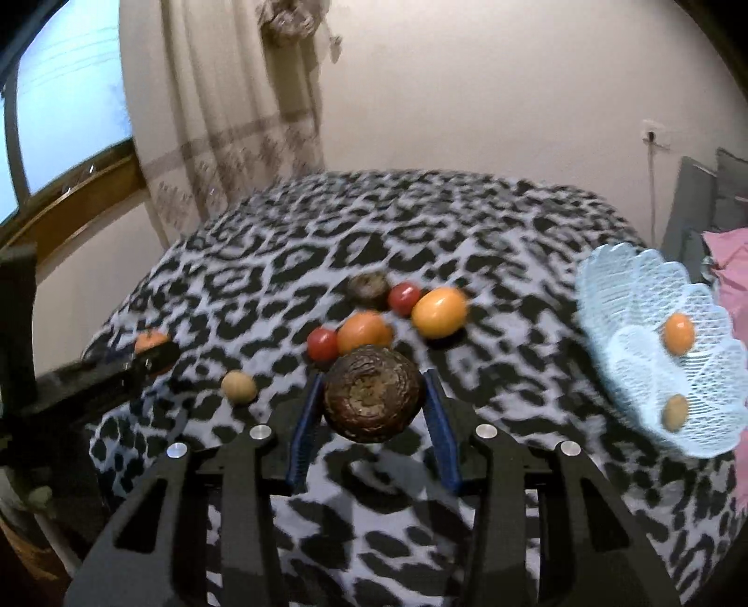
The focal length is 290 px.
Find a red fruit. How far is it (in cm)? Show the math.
Location: (323, 343)
Edges: (320, 326), (323, 361)
Apparent size = √((323 - 320)² + (361 - 326)²) = 35 px
Real size ≈ 2.6 cm
Distance = focal length · real size / apparent size = 290 · 2.6 / 35 = 21.5 cm
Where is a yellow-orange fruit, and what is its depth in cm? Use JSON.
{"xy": [440, 312], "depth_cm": 20.7}
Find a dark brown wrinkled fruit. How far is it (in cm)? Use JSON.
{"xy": [372, 393], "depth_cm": 10.5}
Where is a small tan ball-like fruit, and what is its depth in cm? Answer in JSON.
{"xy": [239, 385], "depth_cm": 18.9}
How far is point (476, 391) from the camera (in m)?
0.18
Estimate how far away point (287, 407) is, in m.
0.09
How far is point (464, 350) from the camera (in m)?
0.21
